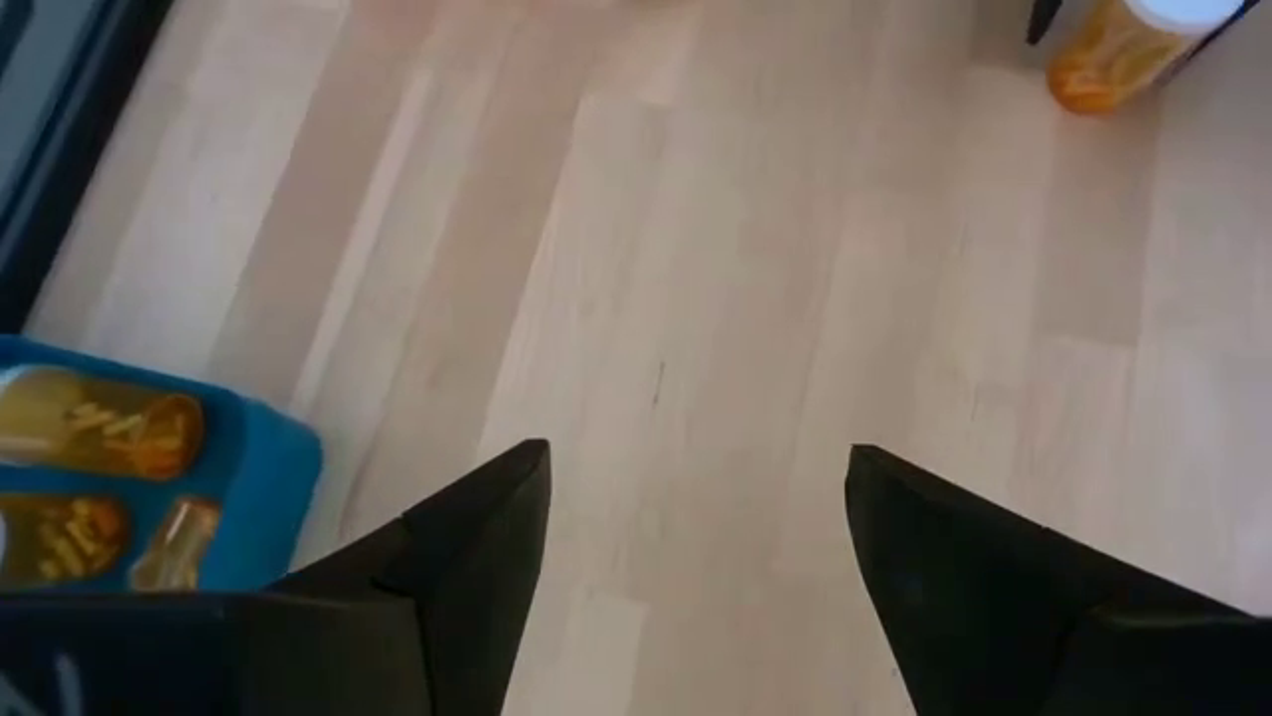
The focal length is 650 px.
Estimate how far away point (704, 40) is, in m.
0.342
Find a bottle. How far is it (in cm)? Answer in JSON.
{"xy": [86, 424], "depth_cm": 25.6}
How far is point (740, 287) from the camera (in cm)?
30.9
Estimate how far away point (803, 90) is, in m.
0.333
